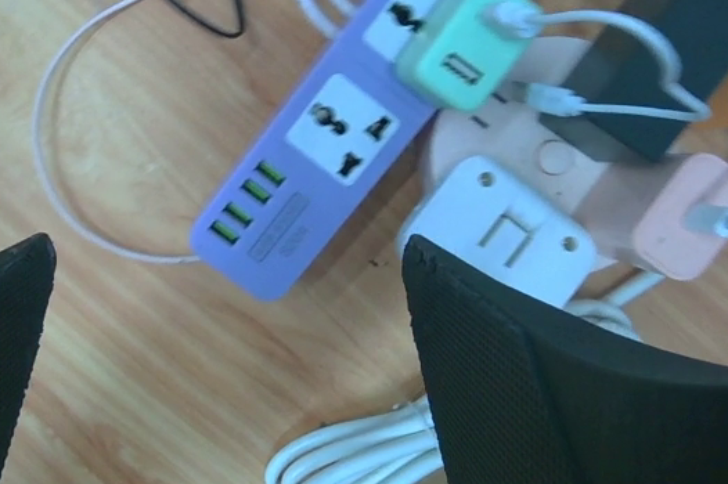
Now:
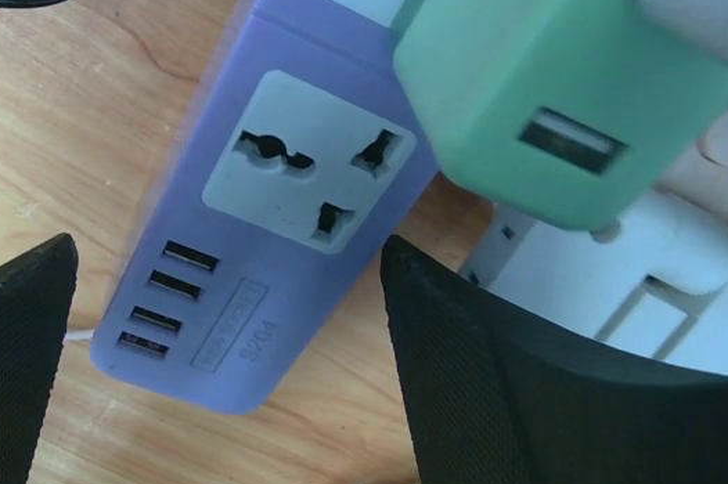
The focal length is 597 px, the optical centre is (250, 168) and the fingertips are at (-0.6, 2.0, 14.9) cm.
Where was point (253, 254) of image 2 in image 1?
[304, 178]
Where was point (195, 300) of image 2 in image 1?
[263, 205]
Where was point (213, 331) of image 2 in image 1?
[268, 229]
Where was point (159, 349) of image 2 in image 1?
[233, 238]
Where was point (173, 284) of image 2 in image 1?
[254, 190]
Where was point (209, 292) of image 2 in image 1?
[273, 199]
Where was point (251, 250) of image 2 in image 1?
[303, 175]
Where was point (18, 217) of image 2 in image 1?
[143, 171]
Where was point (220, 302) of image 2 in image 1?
[278, 208]
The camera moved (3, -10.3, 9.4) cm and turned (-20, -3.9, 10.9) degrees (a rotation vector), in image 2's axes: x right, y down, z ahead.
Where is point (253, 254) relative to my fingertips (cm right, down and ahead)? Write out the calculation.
Same point in image 1: (304, 178)
Lens distortion: small
Without the rotation = (304, 178) rotated by (20, 3.9, -10.9) degrees = (330, -53)
Disparity in y = -53 - 254 = -307 px
Pixels from centre = -53 - 168 = -221 px
Depth = (focal length · move down - pixels from centre · move ahead) / disparity = (597 · (-10.3) - (-221) · 9.4) / (-307) = (-6149.1 - (-2077.4)) / (-307) = -4071.7 / (-307) = 13.3 cm
Right of the camera = (x - centre x) · depth / focal length = (253 - 250) · 13.3 / 597 = 0.1 cm
Down from the camera = (y - centre y) · depth / focal length = (254 - 168) · 13.3 / 597 = 1.9 cm
Offset = (right, down, depth) - fingertips = (0.1, 1.9, 13.3) - (-0.6, 2.0, 14.9) = (0.7, -0.1, -1.6) cm
Is that point where the fingertips would close? maybe
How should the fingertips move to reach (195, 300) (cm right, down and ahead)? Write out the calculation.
Same point in image 1: (263, 205)
Lens distortion: small
Without the rotation = (263, 205) rotated by (20, 3.9, -10.9) degrees = (292, -15)
Disparity in y = -15 - 300 = -315 px
Pixels from centre = -15 - 168 = -183 px
Depth = (focal length · move down - pixels from centre · move ahead) / disparity = (597 · (-10.3) - (-183) · 9.4) / (-315) = (-6149.1 - (-1720.2)) / (-315) = -4428.9 / (-315) = 14.1 cm
Right of the camera = (x - centre x) · depth / focal length = (195 - 250) · 14.1 / 597 = -1.3 cm
Down from the camera = (y - centre y) · depth / focal length = (300 - 168) · 14.1 / 597 = 3.1 cm
Offset = (right, down, depth) - fingertips = (-1.3, 3.1, 14.1) - (-0.6, 2.0, 14.9) = (-0.7, 1.1, -0.8) cm
Is that point where the fingertips would close? yes
